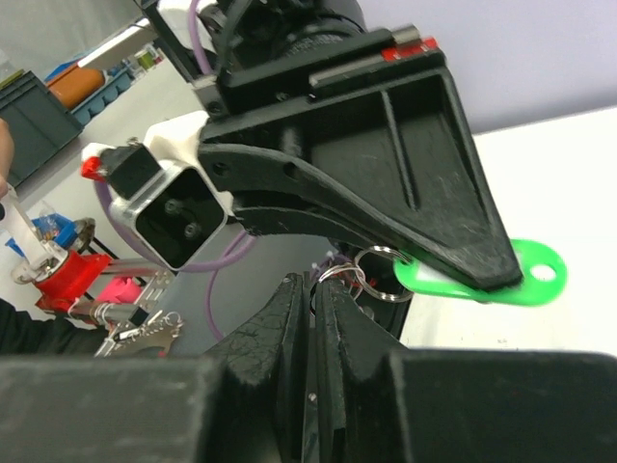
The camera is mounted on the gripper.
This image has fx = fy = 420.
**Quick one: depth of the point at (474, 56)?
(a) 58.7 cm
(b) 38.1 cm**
a

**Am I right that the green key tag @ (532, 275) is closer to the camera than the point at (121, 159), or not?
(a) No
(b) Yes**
b

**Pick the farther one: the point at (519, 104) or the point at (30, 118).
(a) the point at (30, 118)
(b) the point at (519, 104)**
a

